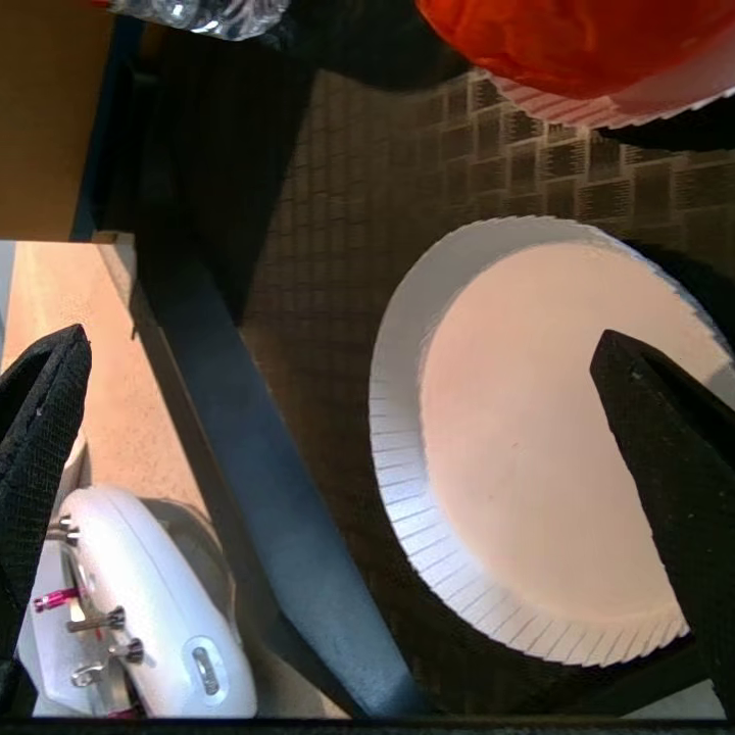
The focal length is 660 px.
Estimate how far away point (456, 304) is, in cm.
18.1
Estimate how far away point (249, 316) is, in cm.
28.5
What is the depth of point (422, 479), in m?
0.192
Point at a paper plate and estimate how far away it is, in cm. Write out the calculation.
Pixel: (507, 488)
Edge pixels: (484, 633), (609, 237)
Span in the image = √((609 - 484)² + (633 - 237)²) = 415 px
True span ≈ 10.4 cm
Distance from the camera = focal length · true span / span in the image = 660 · 10.4 / 415 = 16.5 cm
